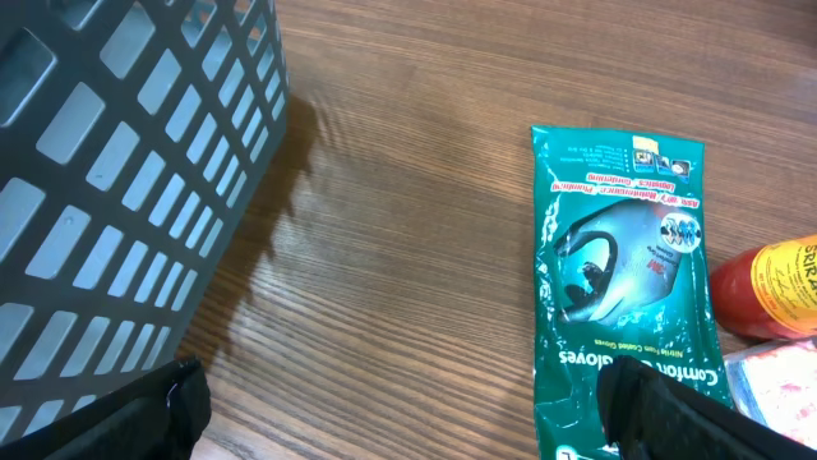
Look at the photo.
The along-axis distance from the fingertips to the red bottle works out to 15.0 cm.
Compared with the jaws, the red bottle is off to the right.
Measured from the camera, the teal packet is 30.0 cm away.
